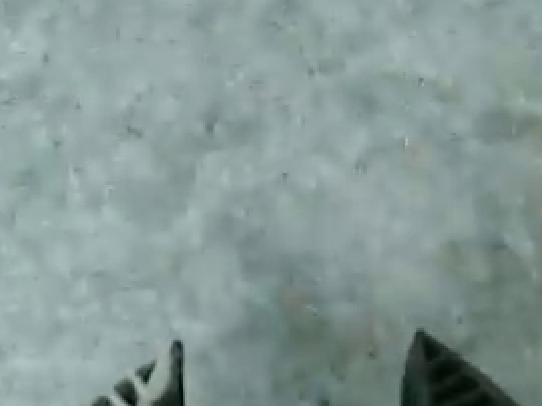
Verify: point x=359, y=221 has smaller depth from the camera than point x=6, y=70.
(A) No
(B) Yes
=> B
Is point x=208, y=307 less than 10 inches from the camera?
(A) No
(B) Yes
=> B
What is the distance between the camera and point x=363, y=343?
(A) 8.4 inches
(B) 3.7 inches
(C) 5.6 inches
=> C
Point x=44, y=395 is how far from the camera?
(A) 12.4 inches
(B) 5.9 inches
(C) 53.8 inches
(D) 25.8 inches
=> B
From the camera, how far is point x=256, y=180?
(A) 9.5 inches
(B) 14.8 inches
(C) 23.0 inches
(D) 6.1 inches
=> D
what is distance of point x=287, y=12 to the camera
(A) 6.6 inches
(B) 10.2 inches
(C) 15.8 inches
=> A
